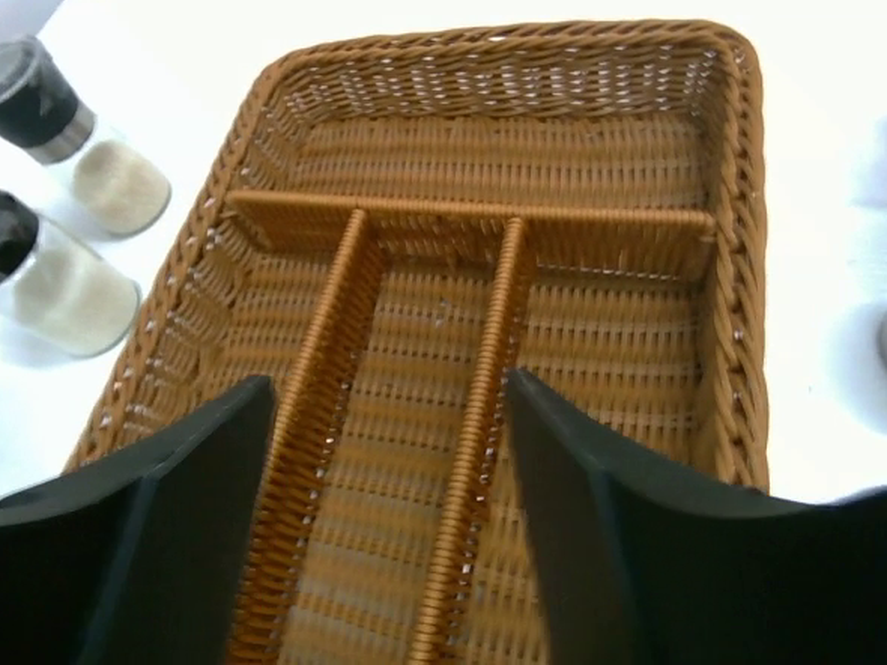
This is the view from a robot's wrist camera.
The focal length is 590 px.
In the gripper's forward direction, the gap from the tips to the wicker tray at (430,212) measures 147mm.
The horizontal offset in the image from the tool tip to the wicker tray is 17mm right.
